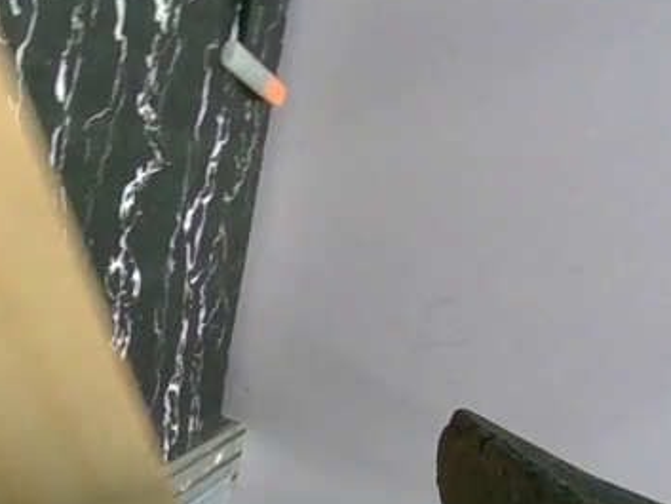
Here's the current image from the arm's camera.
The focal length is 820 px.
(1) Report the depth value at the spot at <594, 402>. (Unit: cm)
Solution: Roughly 81.2 centimetres from the viewpoint.
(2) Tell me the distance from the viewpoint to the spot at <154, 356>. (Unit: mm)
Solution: Its depth is about 718 millimetres.
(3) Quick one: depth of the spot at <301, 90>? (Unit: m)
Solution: Looks like 0.886 metres.
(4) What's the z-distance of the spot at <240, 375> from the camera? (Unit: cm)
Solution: It's 93.9 centimetres away.
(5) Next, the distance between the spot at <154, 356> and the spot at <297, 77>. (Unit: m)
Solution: Around 0.342 metres, point to point.
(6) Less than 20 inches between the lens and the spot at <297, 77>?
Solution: no
